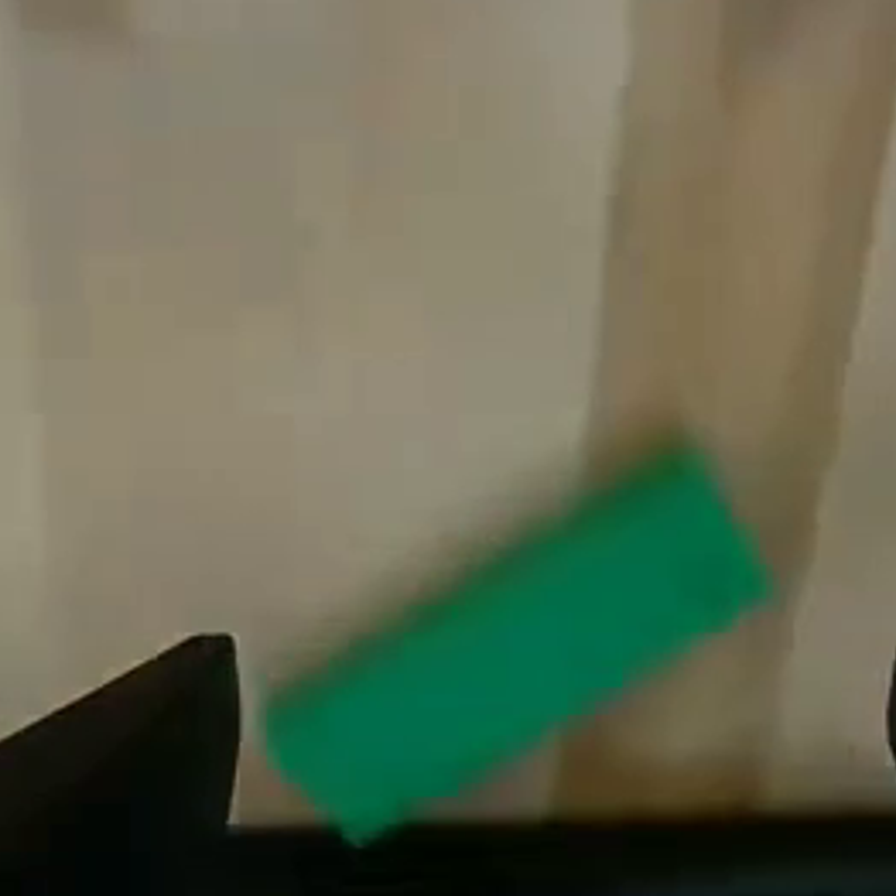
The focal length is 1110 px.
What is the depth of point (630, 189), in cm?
18.3
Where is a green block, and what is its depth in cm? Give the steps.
Location: (637, 579)
Edge pixels: (298, 785), (731, 516)
Span in pixels = sqrt((731 - 298)^2 + (785 - 516)^2) = 510 px
True span ≈ 9.2 cm
Distance = focal length * true span / span in pixels = 1110 * 9.2 / 510 = 20.0 cm
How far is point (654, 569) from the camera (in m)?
0.193
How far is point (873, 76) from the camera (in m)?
0.181
